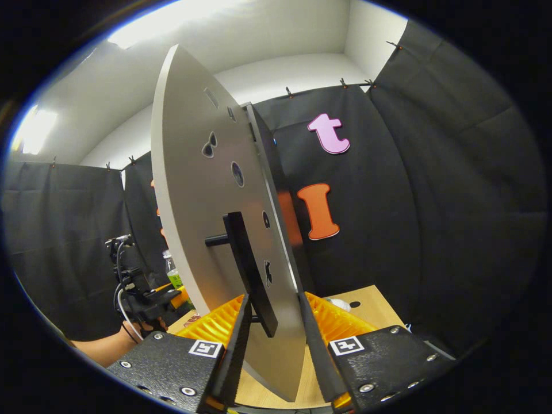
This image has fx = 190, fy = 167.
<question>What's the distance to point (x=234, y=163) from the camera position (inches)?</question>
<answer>About 12.3 in.</answer>
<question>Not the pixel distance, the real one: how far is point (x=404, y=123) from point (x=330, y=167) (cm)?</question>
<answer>About 64.8 cm.</answer>
